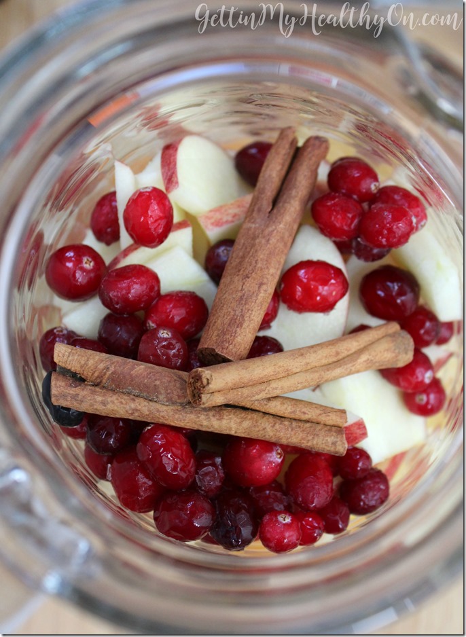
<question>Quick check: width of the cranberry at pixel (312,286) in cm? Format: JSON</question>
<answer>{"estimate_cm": 1.5}</answer>
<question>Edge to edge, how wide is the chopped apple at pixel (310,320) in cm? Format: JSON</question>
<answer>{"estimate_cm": 2.1}</answer>
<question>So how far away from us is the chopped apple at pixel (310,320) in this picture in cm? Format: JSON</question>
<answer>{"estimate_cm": 27.2}</answer>
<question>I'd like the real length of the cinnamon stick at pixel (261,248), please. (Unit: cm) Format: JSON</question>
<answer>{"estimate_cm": 7.2}</answer>
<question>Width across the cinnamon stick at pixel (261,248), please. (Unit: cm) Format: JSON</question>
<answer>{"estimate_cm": 1.5}</answer>
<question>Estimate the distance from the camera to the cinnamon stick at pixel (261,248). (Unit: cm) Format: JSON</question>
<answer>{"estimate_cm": 26.2}</answer>
